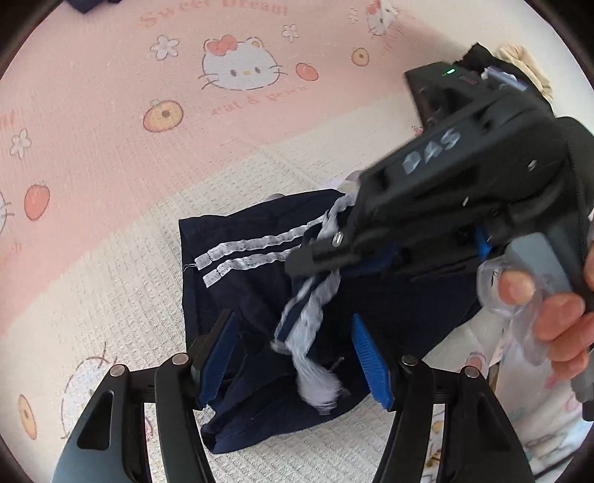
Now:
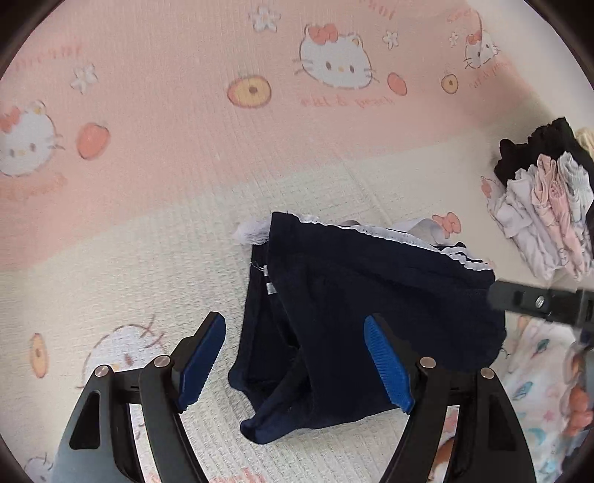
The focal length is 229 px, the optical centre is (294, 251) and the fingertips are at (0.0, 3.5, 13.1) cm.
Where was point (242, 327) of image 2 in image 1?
[185, 331]
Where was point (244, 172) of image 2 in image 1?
[167, 187]
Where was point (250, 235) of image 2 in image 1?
[178, 239]
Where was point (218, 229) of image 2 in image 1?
[149, 243]
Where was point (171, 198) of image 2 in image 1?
[107, 230]
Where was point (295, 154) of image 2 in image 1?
[212, 157]
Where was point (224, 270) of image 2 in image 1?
[158, 279]
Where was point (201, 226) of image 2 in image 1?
[134, 245]
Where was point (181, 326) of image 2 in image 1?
[130, 346]
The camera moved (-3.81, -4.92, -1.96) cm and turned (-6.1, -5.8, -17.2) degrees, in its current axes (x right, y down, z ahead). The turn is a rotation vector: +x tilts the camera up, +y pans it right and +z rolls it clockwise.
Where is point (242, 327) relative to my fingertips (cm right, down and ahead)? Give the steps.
Same point in image 1: (185, 331)
Lens distortion: significant, but it mostly cancels in the depth
Without the rotation = (185, 331) rotated by (6.1, 5.8, 17.2) degrees = (200, 272)
Disparity in y = 272 - 327 = -55 px
Pixels from centre = 272 - 251 = 21 px
Depth = (focal length * move down - pixels from centre * move ahead) / disparity = (229 * (-4.92) - 21 * (-1.96)) / (-55) = (-1126.68 - (-41.16)) / (-55) = -1085.52 / (-55) = 19.7 cm
Right of the camera: about -4.8 cm
Down from the camera: about 6.9 cm
Offset = (right, down, depth) - fingertips = (-4.8, 6.9, 19.7) - (0.0, 3.5, 13.1) = (-4.8, 3.4, 6.6) cm
Would the fingertips close on that exact spot? no
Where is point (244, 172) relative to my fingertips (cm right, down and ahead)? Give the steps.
Same point in image 1: (167, 187)
Lens distortion: too large to triangulate
Depth by eye: about 27.2 cm
Right of the camera: about -6.3 cm
Down from the camera: about -9.9 cm
Offset = (right, down, depth) - fingertips = (-6.3, -9.9, 27.2) - (0.0, 3.5, 13.1) = (-6.3, -13.4, 14.1) cm
Would the fingertips close on that exact spot? no
